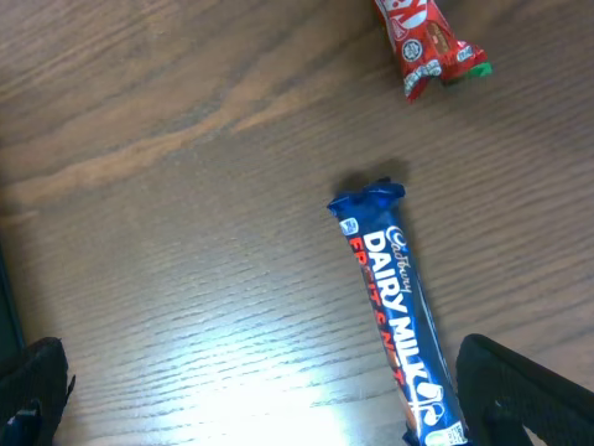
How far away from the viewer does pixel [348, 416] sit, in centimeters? 22.8cm
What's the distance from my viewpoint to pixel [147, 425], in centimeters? 24.4cm
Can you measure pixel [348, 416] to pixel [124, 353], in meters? 0.140m
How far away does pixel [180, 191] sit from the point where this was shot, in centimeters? 23.1cm
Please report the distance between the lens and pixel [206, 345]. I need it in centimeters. 23.5cm
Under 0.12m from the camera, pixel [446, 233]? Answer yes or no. no
